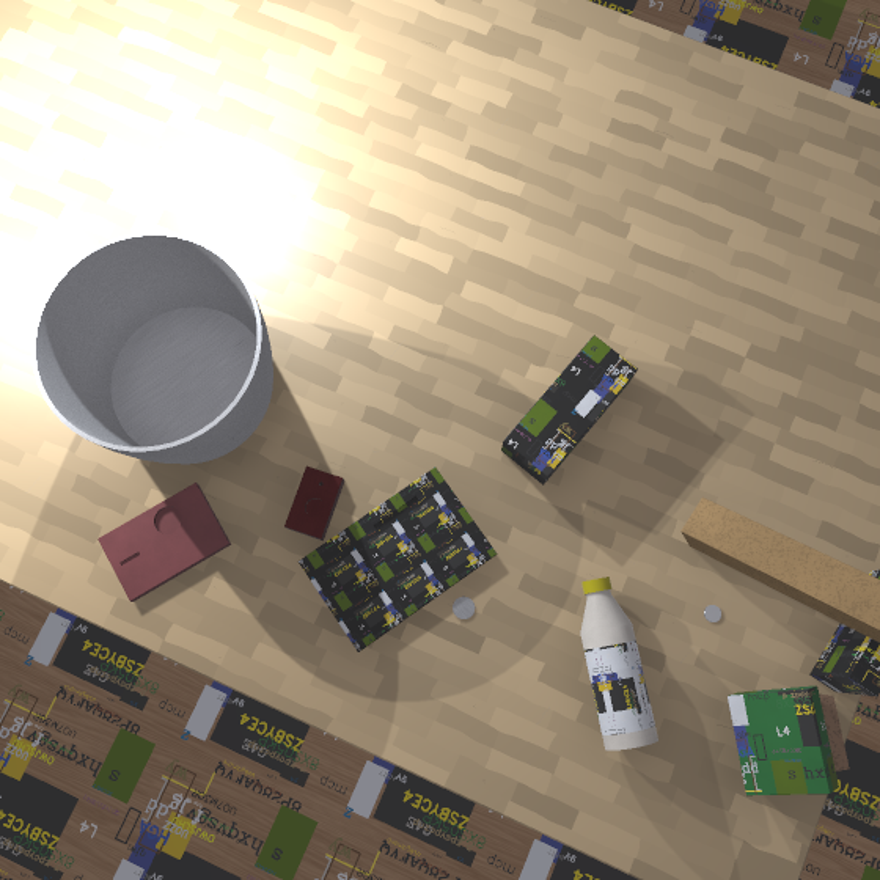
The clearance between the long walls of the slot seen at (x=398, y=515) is 0.5 inches.
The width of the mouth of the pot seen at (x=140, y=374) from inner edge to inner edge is 8.6 inches.
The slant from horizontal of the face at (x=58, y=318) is 87°.
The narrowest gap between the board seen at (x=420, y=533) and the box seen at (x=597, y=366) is 2.8 inches.
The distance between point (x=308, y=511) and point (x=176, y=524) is 5.8 inches.
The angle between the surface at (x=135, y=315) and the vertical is 10°.
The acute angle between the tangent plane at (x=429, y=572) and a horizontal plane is 0°.
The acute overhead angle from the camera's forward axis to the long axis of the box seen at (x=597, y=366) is 44°.
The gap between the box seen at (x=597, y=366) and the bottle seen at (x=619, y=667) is 4.5 inches.
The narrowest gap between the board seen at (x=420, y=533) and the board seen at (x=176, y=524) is 3.1 inches.
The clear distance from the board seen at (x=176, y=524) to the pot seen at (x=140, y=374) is 0.8 inches.
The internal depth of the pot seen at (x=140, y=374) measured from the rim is 6.2 inches.
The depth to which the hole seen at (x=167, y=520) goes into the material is 0.2 inches.
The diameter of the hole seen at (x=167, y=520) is 1.2 inches.
